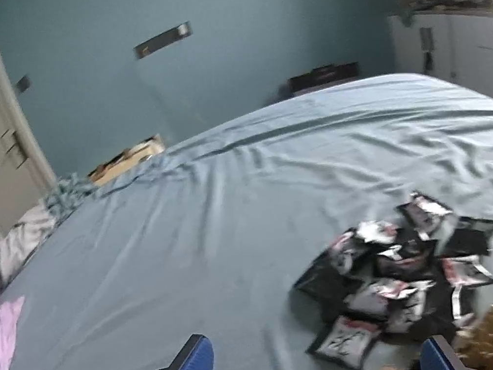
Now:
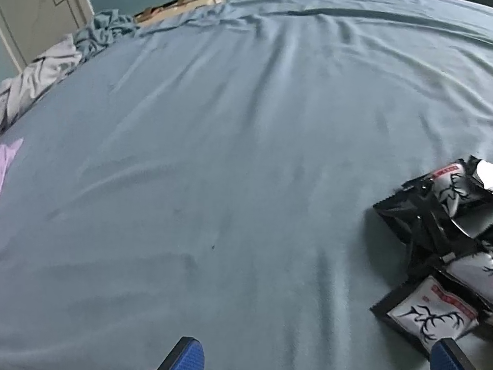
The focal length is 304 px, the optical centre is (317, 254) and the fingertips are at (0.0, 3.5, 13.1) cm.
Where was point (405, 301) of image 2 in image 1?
[327, 338]
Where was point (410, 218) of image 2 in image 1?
[315, 283]
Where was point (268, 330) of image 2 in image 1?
out of view
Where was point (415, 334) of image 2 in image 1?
[336, 356]
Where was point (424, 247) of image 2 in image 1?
[327, 298]
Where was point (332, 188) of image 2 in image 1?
[264, 283]
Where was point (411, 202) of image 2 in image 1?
[316, 272]
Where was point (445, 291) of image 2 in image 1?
[352, 321]
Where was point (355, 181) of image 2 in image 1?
[279, 273]
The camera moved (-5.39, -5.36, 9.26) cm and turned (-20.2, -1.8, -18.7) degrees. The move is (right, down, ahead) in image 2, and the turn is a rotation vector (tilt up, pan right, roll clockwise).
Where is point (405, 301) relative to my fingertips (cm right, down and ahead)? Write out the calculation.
In image 1: (327, 338)
Lens distortion: too large to triangulate
Estimated depth ≈ 20.5 cm
Right of the camera ≈ 6.2 cm
Down from the camera ≈ 3.3 cm
Offset = (right, down, depth) - fingertips = (6.2, 3.3, 20.5) - (0.0, 3.5, 13.1) = (6.2, -0.2, 7.4) cm
If I closed now, would that point be between the fingertips? no
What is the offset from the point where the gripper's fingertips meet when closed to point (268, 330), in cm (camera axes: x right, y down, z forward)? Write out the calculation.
In image 1: out of view, so can't triangulate
Estimated depth ≈ 20.6 cm
Right of the camera ≈ -3.4 cm
Down from the camera ≈ 5.4 cm
Offset = (right, down, depth) - fingertips = (-3.4, 5.4, 20.6) - (0.0, 3.5, 13.1) = (-3.4, 1.9, 7.5) cm
If I closed now, would that point be between the fingertips? no
